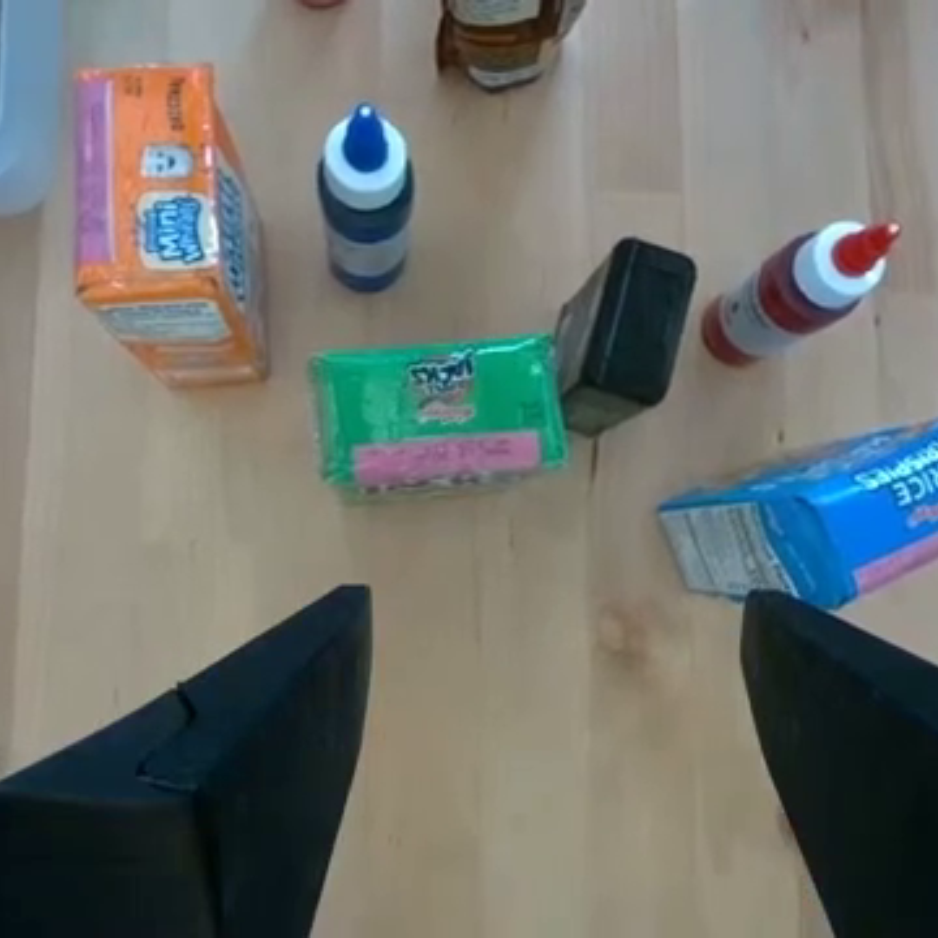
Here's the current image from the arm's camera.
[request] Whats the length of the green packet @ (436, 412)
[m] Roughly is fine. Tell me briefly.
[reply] Judging from the image, the green packet @ (436, 412) is about 0.07 m long.
